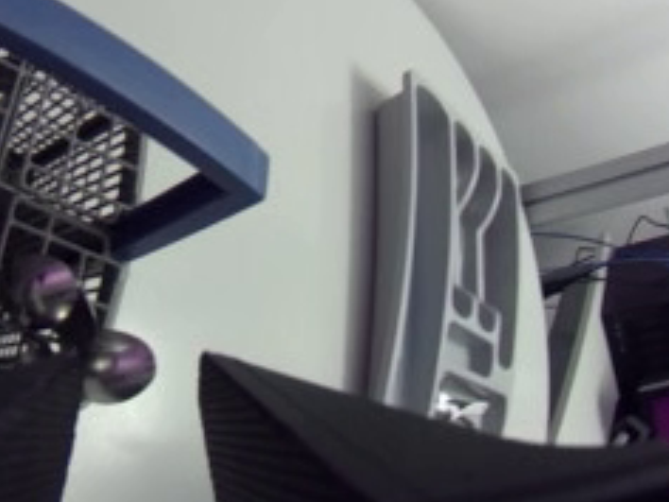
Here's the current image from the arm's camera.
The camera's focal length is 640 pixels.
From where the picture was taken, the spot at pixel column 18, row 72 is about 0.23m away.
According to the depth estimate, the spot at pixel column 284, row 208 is 0.54m from the camera.
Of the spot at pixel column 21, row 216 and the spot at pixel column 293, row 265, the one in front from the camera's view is the spot at pixel column 21, row 216.
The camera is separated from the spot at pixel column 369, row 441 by 0.07m.
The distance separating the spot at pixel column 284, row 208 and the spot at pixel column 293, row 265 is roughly 0.05m.
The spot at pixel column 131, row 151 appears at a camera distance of 0.27m.
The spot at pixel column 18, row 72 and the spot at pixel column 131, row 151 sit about 0.06m from each other.
